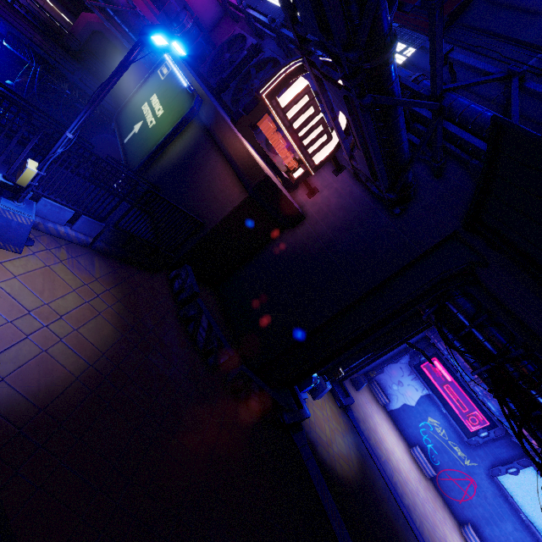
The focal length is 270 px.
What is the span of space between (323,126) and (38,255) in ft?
32.0

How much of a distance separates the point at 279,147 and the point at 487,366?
13.8 m

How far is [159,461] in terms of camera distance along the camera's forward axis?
20.4 feet

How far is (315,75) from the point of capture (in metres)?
7.46

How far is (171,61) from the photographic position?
14922 mm

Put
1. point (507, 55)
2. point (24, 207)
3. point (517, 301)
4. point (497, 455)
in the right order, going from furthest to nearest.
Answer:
point (497, 455), point (507, 55), point (517, 301), point (24, 207)

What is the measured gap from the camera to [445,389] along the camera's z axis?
78.3 feet

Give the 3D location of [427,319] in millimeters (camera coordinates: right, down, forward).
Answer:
(8153, 2541, 14141)

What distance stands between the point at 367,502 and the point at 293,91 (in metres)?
17.2

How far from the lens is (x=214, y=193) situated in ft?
37.6

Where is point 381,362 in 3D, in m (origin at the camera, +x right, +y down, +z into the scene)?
(11.04, 9.09, 27.06)

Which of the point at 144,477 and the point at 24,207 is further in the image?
the point at 24,207

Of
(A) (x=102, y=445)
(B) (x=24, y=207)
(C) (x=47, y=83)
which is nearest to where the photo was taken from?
(A) (x=102, y=445)

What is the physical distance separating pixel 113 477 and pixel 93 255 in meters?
6.20

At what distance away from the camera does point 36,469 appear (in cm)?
454

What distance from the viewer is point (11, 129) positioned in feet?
30.1

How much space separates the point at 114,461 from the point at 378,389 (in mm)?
25761

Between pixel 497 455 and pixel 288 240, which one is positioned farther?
pixel 497 455

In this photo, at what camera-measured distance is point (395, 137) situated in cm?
740

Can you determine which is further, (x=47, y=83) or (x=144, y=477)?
(x=47, y=83)

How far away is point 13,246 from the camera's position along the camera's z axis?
652 centimetres

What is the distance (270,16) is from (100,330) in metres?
17.9

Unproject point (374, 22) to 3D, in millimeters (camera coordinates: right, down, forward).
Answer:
(1908, -4572, 4984)
